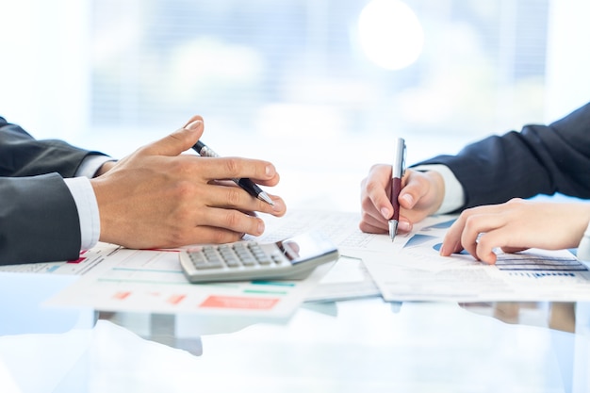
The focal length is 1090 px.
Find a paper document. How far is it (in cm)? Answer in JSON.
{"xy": [175, 290], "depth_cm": 100.3}
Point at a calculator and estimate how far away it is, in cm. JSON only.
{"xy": [259, 259], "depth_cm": 104.6}
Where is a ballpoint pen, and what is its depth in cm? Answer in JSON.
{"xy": [397, 184], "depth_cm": 133.4}
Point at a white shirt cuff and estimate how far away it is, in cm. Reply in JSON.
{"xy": [86, 210], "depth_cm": 114.0}
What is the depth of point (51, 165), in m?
1.43
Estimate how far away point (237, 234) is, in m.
1.24
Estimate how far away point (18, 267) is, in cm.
110.7
